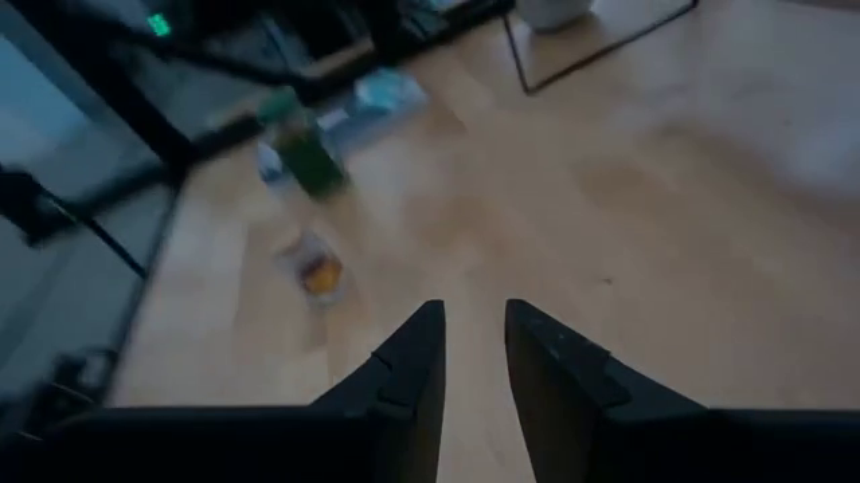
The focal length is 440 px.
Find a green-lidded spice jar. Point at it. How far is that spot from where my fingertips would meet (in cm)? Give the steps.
Where the fingertips would meet: at (477, 318), depth ≈ 10.9 cm
Green-lidded spice jar: at (293, 138), depth ≈ 40.1 cm
Forward = object depth − fingertip depth = 40.1 − 10.9 = 29.2 cm
Right of the fingertips ≈ -14.0 cm
Down from the fingertips ≈ -11.5 cm
Straight-line distance = √(forward² + right² + down²) = √(29.2² + (-14.0)² + (-11.5)²) = 34.4 cm
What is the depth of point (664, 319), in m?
0.239
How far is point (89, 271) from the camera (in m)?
0.547
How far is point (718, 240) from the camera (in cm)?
26.0
